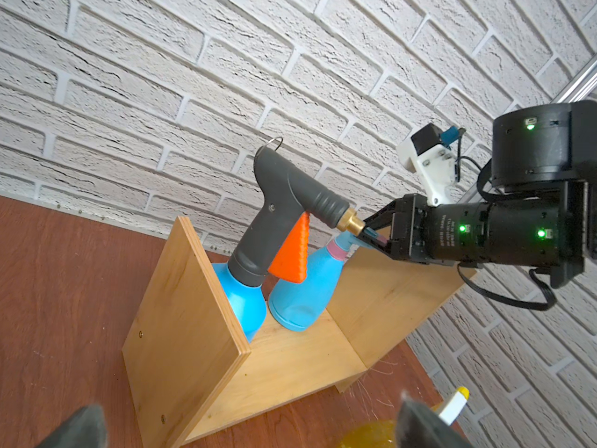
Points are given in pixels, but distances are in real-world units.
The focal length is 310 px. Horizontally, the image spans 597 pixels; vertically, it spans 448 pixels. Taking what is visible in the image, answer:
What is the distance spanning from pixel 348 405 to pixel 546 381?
1.365 feet

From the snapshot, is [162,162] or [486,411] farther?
[486,411]

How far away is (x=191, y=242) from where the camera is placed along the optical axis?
11.03 inches

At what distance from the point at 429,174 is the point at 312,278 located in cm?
19.8

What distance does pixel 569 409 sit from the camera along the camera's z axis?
2.135 ft

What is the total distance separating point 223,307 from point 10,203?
17.69 inches

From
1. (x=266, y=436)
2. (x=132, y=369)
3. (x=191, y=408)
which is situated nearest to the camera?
(x=191, y=408)

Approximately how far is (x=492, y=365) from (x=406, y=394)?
226 millimetres

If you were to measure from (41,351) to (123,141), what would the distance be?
316mm

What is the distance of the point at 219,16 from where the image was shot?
0.44 metres

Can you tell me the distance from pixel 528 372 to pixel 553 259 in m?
0.56

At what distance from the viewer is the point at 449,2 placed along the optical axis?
54.7 cm

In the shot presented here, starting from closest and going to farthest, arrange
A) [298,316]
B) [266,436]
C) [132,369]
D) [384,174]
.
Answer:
[132,369] < [266,436] < [298,316] < [384,174]

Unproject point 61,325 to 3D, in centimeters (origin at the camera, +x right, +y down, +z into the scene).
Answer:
(-30.2, 12.1, 35.8)

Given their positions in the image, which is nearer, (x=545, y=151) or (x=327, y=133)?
(x=545, y=151)

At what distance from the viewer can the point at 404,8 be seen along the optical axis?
0.53m

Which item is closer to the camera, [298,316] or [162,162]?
[298,316]

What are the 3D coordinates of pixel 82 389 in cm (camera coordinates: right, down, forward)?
(-24.9, 17.9, 32.4)

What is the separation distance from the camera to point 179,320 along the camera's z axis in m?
0.28

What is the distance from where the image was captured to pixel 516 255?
11.99 inches

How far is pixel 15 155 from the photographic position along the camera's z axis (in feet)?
1.46

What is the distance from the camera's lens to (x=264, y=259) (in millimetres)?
297

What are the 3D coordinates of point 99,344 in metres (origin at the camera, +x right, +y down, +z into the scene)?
(-0.259, 0.147, 0.370)
